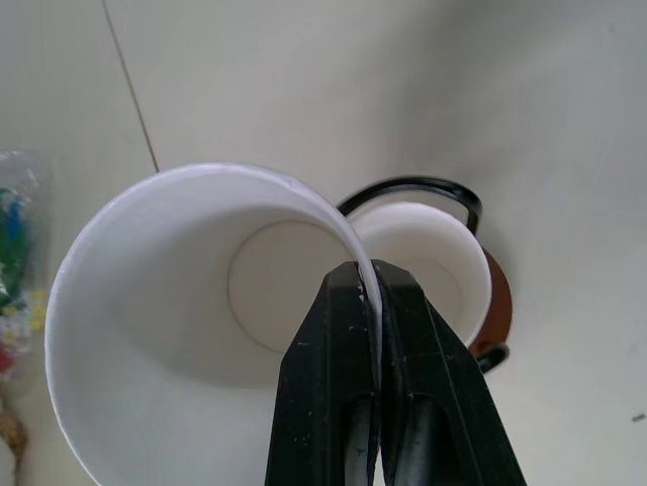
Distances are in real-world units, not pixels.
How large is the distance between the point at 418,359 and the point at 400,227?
121mm

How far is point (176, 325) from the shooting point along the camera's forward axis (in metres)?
0.115

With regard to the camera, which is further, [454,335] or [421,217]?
[421,217]

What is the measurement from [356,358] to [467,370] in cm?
1.8

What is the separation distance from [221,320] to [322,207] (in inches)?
2.96

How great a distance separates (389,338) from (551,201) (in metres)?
0.218

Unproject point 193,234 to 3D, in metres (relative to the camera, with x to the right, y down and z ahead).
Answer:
(-0.035, -0.003, 0.106)

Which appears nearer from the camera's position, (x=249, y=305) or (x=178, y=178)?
(x=178, y=178)

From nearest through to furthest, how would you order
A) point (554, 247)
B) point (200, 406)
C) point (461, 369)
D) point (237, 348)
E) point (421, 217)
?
point (461, 369) < point (200, 406) < point (237, 348) < point (421, 217) < point (554, 247)

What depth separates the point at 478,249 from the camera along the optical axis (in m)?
0.175

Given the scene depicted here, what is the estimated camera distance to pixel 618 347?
21.6 centimetres

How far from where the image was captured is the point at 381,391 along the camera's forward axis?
0.230 feet

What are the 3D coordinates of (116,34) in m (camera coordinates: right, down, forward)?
(-0.207, -0.210, 0.395)

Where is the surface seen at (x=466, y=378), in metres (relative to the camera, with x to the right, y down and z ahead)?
(0.022, 0.021, 0.062)

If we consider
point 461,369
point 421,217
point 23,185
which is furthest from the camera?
point 23,185

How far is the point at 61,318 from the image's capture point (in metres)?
0.076

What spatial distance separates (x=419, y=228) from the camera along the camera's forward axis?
185mm

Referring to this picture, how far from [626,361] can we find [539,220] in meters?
0.089

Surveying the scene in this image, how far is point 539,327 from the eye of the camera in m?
0.228

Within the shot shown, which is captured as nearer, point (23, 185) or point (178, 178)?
point (178, 178)

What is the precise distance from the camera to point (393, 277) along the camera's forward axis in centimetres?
7.9

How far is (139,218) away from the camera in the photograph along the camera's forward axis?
0.081 meters

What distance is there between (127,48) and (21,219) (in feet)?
0.628
